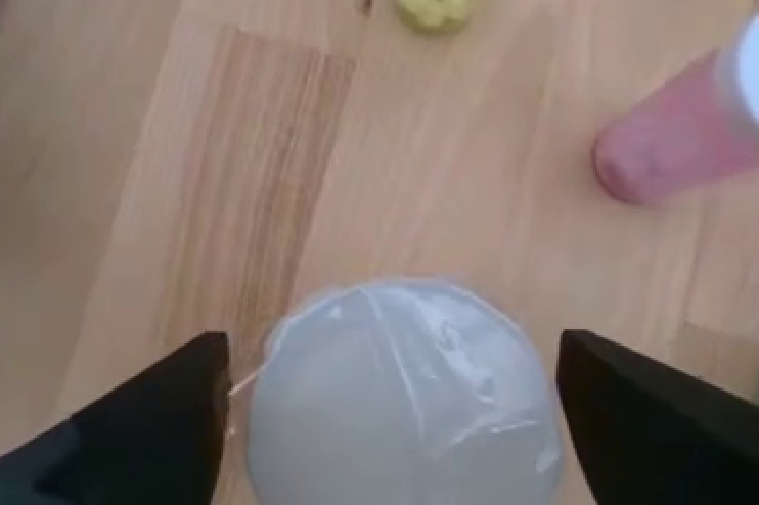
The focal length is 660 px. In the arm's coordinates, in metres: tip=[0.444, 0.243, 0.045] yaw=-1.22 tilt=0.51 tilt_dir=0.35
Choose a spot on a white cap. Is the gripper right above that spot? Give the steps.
White cap: pixel (402, 432)
Spot straight below the gripper: (399, 371)
Gap right in the picture ≈ -0.002 m
Gap up in the picture ≈ -0.008 m
Picture right, in the arm's axes = (cos(yaw), sin(yaw)) = (cos(-1.22), sin(-1.22)) = (0.344, -0.939)
Picture up, in the arm's axes = (-sin(yaw), cos(yaw)) = (0.939, 0.344)
Move = gap right × picture right + gap up × picture up = -0.002 × (0.344, -0.939) + (-0.008) × (0.939, 0.344) = (-0.008, -0.001) m
Target = tip + move = (0.444, 0.243) + (-0.008, -0.001) = (0.436, 0.242) m
Distance to move = √((-0.008)² + (-0.001)²) = 0.008 m
Lined up (within 0.02 m)? 0.008 < 0.02, so yes
